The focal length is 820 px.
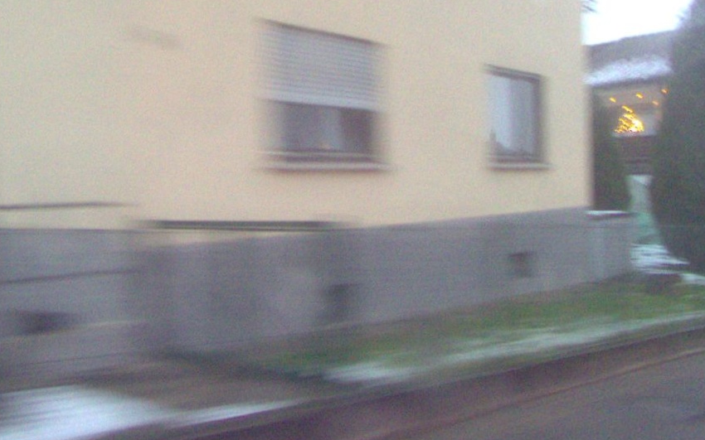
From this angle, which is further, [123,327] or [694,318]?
[694,318]

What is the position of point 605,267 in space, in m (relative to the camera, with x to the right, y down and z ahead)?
(4.08, 0.74, 14.74)

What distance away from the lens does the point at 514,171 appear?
11861mm

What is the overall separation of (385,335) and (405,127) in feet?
8.86

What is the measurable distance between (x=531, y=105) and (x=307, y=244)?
656 cm

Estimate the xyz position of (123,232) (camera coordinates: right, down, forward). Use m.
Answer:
(-1.76, 0.10, 6.17)

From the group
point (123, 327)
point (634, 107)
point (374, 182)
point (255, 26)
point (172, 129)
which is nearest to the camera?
point (123, 327)

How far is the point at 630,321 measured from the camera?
28.3ft

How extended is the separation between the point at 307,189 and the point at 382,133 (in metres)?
1.53

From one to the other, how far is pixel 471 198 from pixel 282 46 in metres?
3.95

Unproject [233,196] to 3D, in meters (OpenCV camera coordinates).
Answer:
(-1.04, -0.20, 7.10)

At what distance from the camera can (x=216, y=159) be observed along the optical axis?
6931 mm

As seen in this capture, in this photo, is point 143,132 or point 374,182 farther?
point 374,182

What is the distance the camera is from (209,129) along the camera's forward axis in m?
6.85

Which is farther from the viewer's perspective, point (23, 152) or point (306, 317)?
point (306, 317)

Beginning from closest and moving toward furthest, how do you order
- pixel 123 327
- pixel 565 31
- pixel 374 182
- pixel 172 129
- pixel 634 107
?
1. pixel 123 327
2. pixel 172 129
3. pixel 374 182
4. pixel 565 31
5. pixel 634 107

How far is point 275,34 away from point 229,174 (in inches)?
56.3

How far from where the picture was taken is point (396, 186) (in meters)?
9.32

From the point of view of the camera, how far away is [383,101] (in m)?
9.14

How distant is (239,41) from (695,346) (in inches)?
207

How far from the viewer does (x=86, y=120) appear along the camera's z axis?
6.36m

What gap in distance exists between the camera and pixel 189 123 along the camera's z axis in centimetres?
665

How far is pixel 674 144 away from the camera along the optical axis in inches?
679
